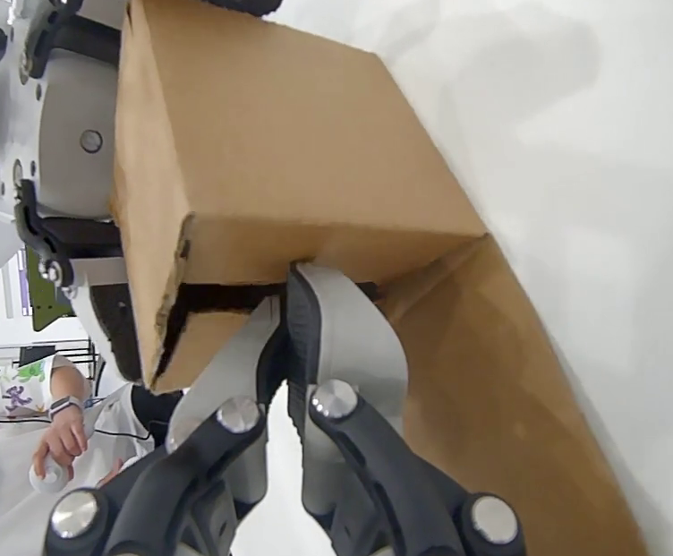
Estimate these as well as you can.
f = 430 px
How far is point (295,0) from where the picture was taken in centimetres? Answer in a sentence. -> As far as I can tell, point (295,0) is 19.5 cm from the camera.
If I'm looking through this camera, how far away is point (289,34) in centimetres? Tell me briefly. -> The depth of point (289,34) is 13.1 cm.
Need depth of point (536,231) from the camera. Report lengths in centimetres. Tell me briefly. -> Measured from the camera, point (536,231) is 10.3 cm away.
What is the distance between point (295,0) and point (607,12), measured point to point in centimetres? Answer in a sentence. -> The direct distance between point (295,0) and point (607,12) works out to 15.0 cm.
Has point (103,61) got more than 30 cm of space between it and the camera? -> Nope
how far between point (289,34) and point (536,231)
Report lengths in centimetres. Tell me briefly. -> From point (289,34) to point (536,231) it is 9.4 cm.
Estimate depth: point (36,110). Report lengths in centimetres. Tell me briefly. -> The camera's distance to point (36,110) comes out to 13.9 cm.
